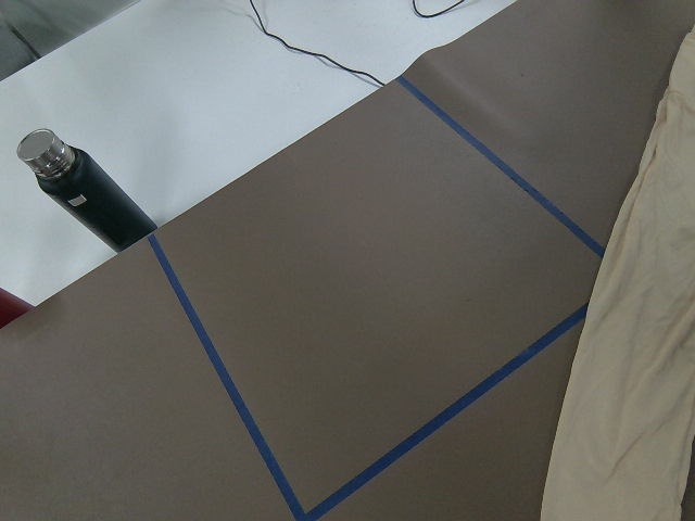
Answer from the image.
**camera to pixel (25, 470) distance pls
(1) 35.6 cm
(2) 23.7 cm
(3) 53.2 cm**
3

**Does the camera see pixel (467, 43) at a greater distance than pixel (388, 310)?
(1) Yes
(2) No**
1

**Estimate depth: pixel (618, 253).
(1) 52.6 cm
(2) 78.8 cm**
1

